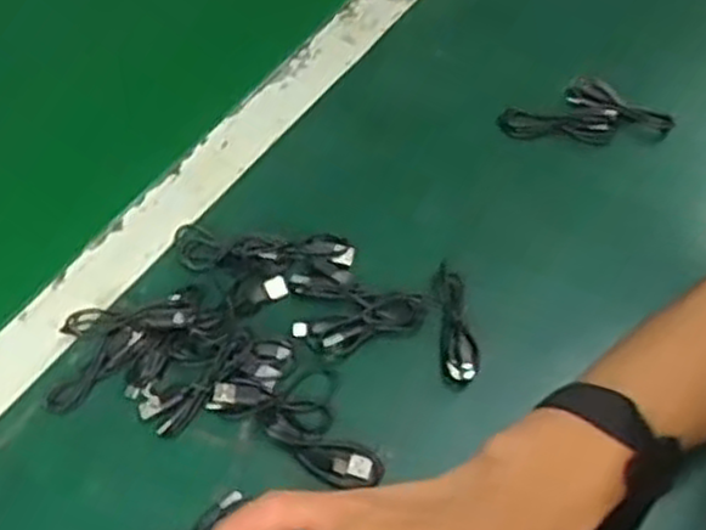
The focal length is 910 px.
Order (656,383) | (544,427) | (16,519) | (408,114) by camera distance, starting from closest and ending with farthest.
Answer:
(544,427), (656,383), (16,519), (408,114)

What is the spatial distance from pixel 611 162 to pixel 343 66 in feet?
0.65

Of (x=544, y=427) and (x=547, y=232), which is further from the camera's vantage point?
(x=547, y=232)

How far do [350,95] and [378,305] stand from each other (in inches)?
6.19

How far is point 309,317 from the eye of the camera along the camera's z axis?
0.55m

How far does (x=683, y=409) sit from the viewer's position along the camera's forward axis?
1.474 feet

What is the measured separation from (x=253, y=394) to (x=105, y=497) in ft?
0.33

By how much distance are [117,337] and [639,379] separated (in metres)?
0.30

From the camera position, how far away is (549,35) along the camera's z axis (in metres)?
0.67

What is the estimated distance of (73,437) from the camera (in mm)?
521

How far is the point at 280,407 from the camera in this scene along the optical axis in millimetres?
531

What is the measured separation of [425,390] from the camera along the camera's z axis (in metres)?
0.54

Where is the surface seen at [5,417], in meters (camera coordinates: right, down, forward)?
(-0.200, 0.088, 0.525)

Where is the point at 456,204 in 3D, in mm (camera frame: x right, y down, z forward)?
(73, -43, 645)

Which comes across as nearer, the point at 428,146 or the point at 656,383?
the point at 656,383

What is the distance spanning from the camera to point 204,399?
527mm

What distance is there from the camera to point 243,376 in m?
0.54

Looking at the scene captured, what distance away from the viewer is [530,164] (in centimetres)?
63.1

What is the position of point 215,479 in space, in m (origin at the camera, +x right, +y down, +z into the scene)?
(-0.078, 0.122, 0.515)

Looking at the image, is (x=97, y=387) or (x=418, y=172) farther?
(x=418, y=172)

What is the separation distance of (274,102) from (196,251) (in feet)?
0.42

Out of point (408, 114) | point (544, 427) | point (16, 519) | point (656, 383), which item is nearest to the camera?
point (544, 427)

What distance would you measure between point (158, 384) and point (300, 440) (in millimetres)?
91
